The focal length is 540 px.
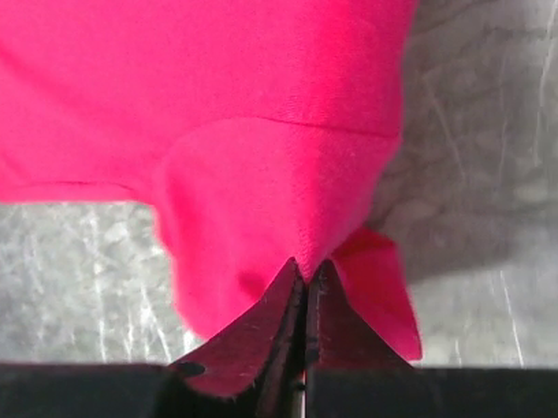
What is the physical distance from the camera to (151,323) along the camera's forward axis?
0.319 meters

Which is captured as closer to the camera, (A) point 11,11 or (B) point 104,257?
(A) point 11,11

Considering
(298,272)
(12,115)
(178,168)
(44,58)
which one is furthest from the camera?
(12,115)

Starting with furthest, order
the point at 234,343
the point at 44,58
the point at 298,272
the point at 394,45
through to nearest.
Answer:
the point at 44,58 > the point at 394,45 > the point at 298,272 > the point at 234,343

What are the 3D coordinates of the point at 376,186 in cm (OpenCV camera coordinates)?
(3.5, -0.8, 18.9)

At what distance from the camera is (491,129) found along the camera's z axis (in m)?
0.156

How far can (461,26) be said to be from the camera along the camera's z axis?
0.152 m

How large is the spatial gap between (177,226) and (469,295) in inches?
5.10

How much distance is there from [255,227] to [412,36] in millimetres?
93

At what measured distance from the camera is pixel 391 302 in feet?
0.575

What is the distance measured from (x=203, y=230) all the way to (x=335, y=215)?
0.095m

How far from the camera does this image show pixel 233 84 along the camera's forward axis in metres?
0.205

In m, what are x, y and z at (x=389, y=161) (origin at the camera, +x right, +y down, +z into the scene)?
(0.038, -0.016, 0.182)

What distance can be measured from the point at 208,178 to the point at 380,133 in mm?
85

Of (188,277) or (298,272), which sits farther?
(188,277)

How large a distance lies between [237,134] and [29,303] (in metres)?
0.291

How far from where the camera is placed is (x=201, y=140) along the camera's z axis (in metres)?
0.226

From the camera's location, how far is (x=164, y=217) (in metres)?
0.256

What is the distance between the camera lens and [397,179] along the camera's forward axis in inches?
7.19

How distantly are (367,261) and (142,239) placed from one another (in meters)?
0.155

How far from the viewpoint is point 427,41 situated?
0.160m

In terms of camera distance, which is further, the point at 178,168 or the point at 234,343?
the point at 178,168

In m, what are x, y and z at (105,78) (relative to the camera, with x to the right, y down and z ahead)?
(-0.080, -0.061, 0.256)
